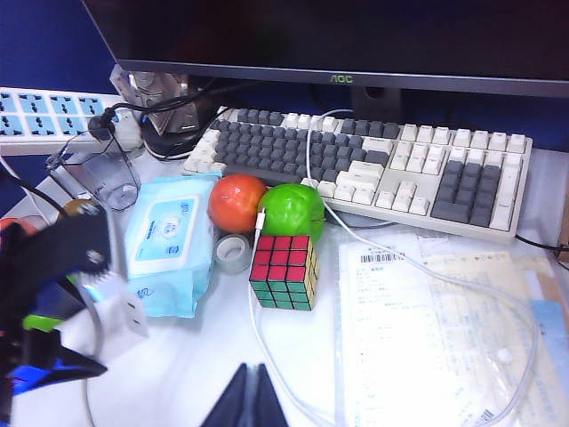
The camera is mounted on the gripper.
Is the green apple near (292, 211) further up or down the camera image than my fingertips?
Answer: up
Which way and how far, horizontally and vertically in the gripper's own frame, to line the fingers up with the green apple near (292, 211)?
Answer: right: 0.5 cm, down: 14.9 cm
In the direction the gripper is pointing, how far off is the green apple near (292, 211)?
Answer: 31.6 cm
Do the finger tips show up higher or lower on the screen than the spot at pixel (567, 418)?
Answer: higher
